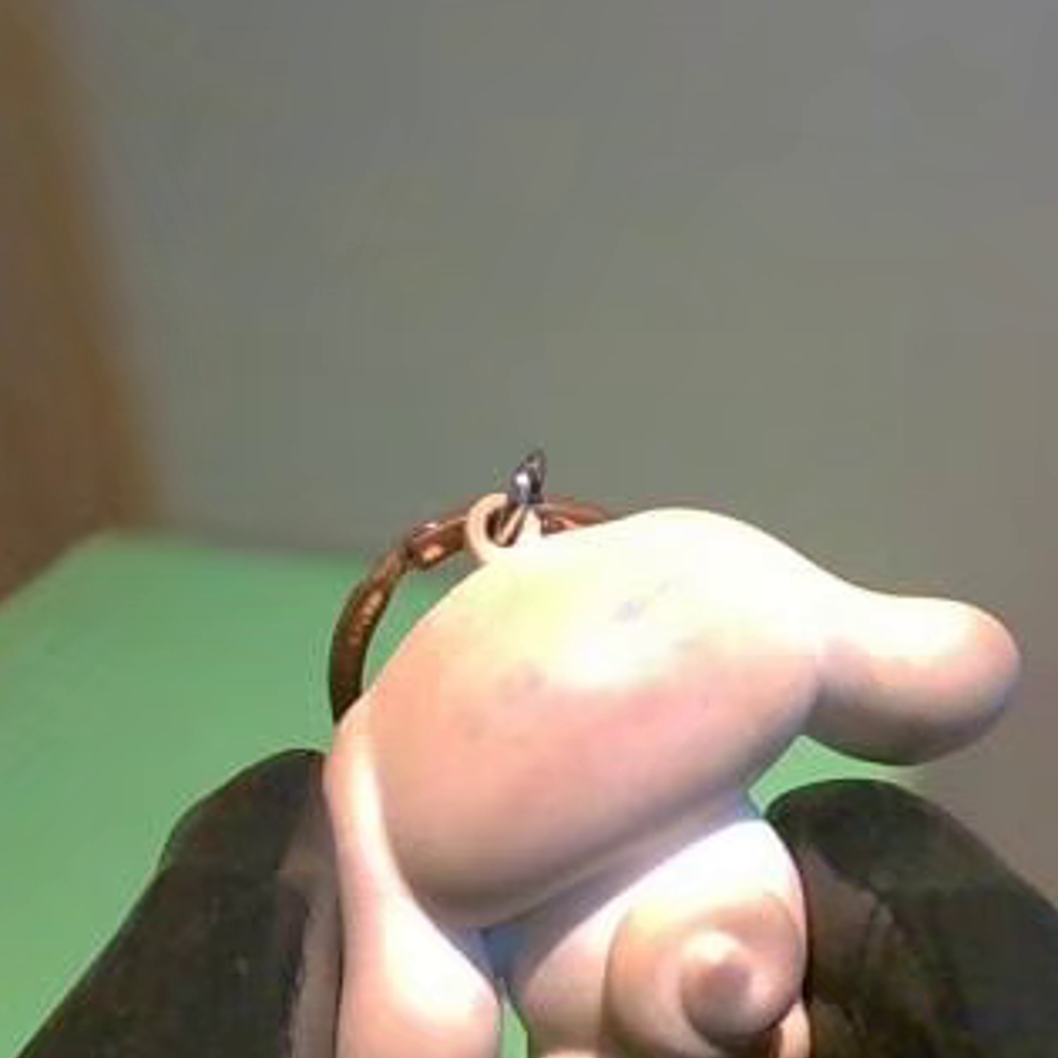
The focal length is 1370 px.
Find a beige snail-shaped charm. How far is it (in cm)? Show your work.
Pixel: (555, 844)
Endpoints: (364, 695), (803, 942)
Size in the image = √((803 - 364)² + (942 - 695)²) = 504 px
Physical size ≈ 3.2 cm
Distance from the camera = focal length × physical size / size in the image = 1370 × 3.2 / 504 = 8.7 cm
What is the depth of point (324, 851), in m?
0.081
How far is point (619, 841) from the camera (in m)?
0.082
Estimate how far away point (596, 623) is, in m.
0.083
